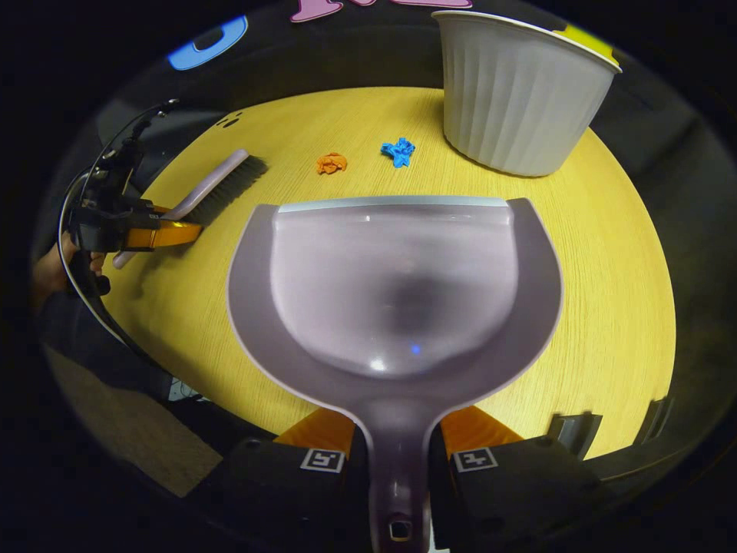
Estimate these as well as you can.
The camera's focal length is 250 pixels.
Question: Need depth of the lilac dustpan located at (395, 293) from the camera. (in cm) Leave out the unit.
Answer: 16.4

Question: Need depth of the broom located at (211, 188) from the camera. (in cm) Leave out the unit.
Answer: 25.8

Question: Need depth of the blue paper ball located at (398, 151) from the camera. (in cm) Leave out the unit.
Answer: 26.4

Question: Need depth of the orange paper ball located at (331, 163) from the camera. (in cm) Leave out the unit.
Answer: 27.9

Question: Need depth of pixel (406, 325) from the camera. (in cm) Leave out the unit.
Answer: 15.6

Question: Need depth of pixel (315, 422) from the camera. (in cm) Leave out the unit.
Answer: 9.9

